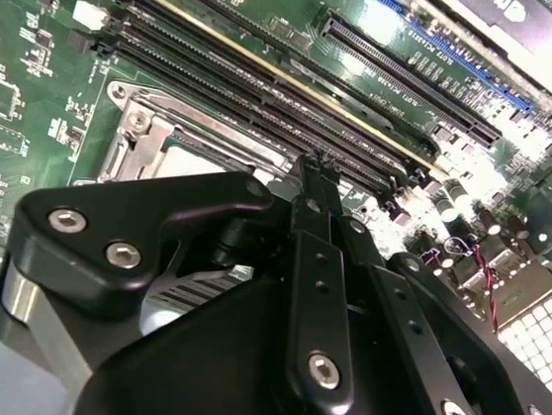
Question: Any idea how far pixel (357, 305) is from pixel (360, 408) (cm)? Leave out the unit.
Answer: 3.2

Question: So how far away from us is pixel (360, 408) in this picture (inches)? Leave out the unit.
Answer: 2.7

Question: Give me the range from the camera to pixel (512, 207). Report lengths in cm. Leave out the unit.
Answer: 19.5

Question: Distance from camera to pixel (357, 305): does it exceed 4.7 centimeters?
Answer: Yes.

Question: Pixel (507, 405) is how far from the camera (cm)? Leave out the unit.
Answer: 7.9

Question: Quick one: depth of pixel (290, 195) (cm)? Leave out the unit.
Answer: 13.2

